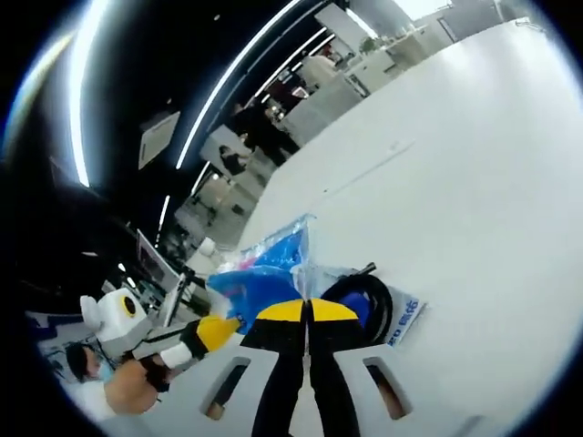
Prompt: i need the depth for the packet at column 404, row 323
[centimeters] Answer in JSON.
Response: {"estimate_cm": 14.4}

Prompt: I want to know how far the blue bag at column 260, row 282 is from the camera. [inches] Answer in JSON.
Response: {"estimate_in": 5.9}

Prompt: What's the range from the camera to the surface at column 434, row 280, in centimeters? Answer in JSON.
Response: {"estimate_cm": 16.2}

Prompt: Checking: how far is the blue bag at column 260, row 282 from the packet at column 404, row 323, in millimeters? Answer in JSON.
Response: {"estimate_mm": 143}

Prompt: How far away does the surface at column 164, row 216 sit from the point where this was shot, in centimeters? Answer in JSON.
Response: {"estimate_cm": 426.7}

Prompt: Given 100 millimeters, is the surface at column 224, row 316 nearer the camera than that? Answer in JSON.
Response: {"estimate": false}

